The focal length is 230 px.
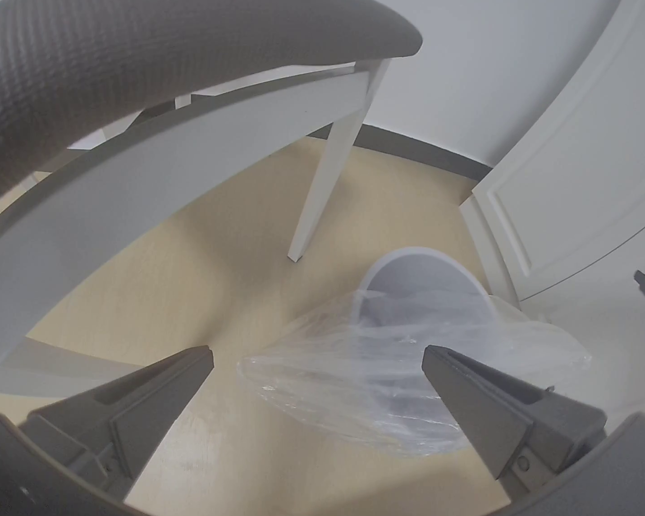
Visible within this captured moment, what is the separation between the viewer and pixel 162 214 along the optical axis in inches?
3.58

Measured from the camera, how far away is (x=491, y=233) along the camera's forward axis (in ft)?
2.080

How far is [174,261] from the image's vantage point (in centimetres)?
41.6

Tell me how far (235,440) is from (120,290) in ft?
1.115

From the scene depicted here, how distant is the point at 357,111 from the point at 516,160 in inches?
25.21

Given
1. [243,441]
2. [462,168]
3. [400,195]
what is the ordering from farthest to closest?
[462,168] → [400,195] → [243,441]

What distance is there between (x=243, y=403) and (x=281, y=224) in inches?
14.72

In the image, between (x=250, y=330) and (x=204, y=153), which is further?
(x=250, y=330)

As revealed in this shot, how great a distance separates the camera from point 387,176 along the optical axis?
73.4 cm

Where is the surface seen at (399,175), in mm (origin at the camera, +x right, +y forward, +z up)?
(271, 760, 285)

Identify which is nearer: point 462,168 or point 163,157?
point 163,157

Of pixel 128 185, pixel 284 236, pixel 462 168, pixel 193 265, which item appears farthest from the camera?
pixel 462 168

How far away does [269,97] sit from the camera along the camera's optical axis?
0.102m

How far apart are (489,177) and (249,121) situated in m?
0.800

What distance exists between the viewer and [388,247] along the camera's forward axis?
0.593 m

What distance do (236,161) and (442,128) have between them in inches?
33.79

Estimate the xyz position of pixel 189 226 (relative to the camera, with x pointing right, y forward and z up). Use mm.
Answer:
(-289, 458, 64)

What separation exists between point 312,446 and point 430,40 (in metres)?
0.962

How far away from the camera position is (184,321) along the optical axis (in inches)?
14.85

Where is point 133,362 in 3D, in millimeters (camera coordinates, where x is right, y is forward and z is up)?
(-322, 315, -189)

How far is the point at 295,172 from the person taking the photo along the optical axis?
24.50 inches

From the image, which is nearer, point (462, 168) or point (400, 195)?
point (400, 195)

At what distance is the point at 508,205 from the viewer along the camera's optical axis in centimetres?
56.6
